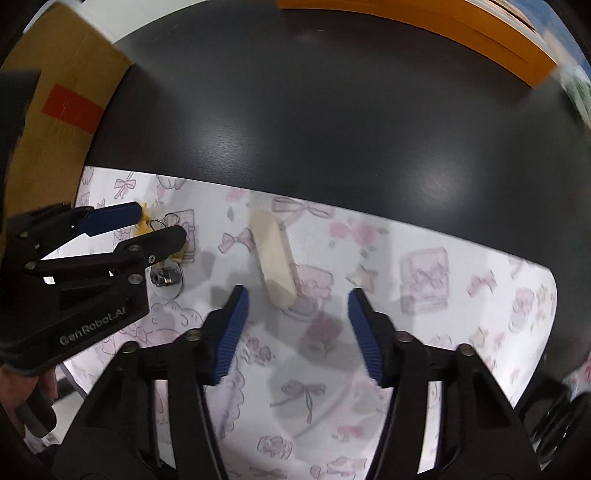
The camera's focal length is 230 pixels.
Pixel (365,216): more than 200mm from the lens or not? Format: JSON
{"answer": false}
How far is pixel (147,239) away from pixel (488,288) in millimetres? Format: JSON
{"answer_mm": 239}
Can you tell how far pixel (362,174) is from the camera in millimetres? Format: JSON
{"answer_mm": 146}
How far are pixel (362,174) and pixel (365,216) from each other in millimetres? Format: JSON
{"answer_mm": 29}
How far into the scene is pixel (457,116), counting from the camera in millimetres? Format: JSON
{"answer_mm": 134}
